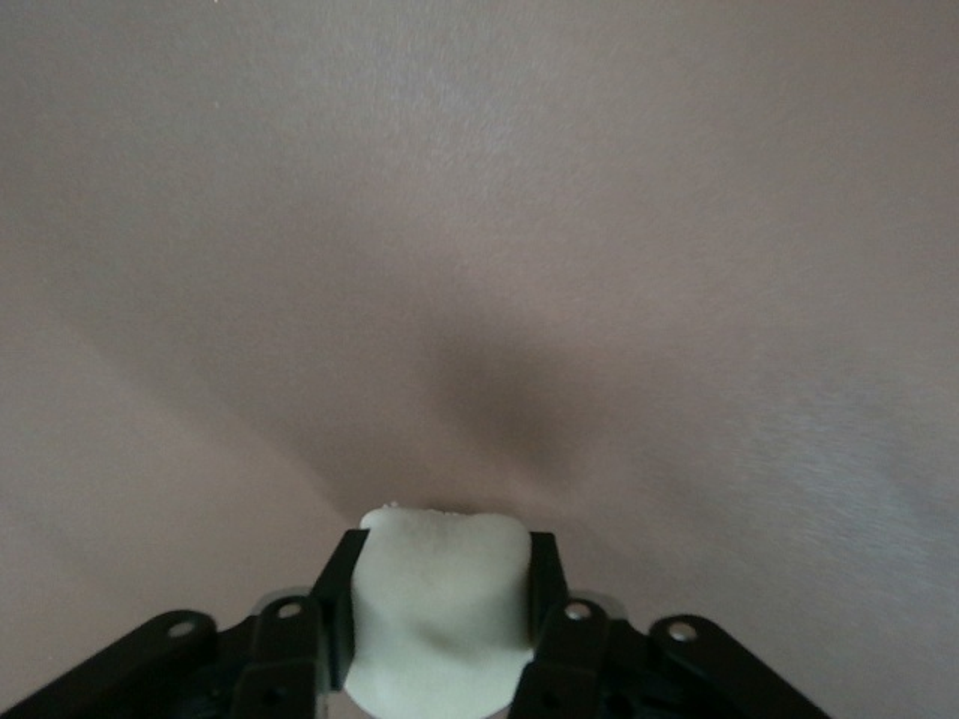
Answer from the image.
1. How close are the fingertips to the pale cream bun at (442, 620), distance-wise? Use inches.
1.4
